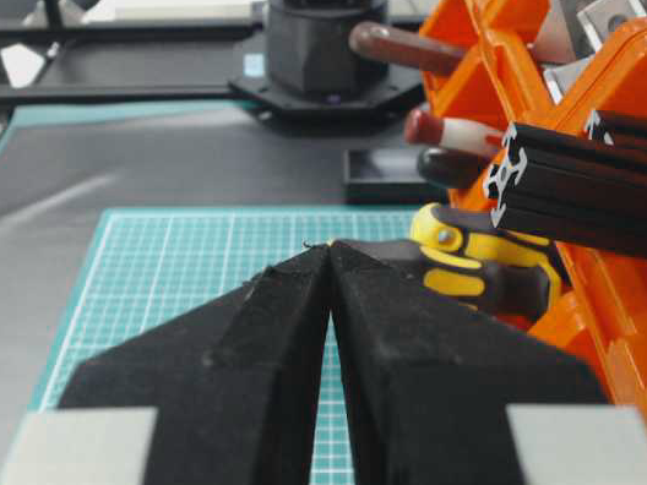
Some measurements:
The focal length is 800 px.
Operator: i need the depth for point column 329, row 12
Use cm. A rough figure will do. Digits only.
Robot: 65
Operator: Of point column 221, row 261 and point column 582, row 201, which lies nearer to the camera?
Robot: point column 582, row 201
Operator: Taking 10 centimetres as the threshold, is point column 607, row 101 beyond it from the camera? Return a boolean.
Robot: True
